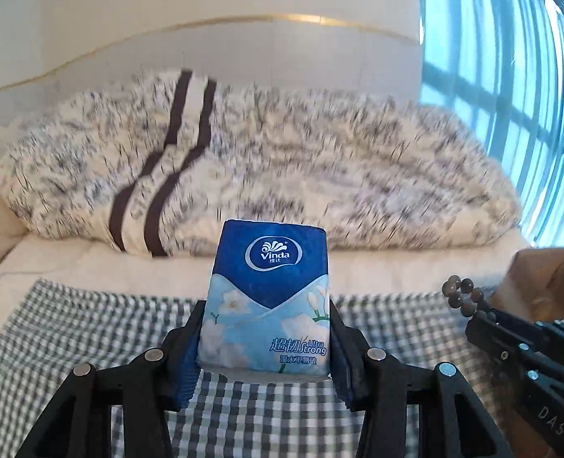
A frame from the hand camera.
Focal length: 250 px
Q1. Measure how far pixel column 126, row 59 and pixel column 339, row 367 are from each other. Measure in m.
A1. The vector from pixel column 126, row 59 to pixel column 339, row 367 has a length of 1.379 metres.

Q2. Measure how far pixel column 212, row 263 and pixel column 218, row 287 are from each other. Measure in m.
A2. The vector from pixel column 212, row 263 to pixel column 218, row 287 has a length of 0.340 metres.

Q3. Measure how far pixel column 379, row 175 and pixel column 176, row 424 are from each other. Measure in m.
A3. The vector from pixel column 379, row 175 to pixel column 176, row 424 has a length of 0.587 metres.

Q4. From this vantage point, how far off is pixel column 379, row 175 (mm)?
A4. Pixel column 379, row 175 sits 544 millimetres from the camera.

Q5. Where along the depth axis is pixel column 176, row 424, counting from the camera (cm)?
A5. The distance from the camera to pixel column 176, row 424 is 19.2 centimetres.

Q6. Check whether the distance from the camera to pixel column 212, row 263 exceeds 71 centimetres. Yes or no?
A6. No.

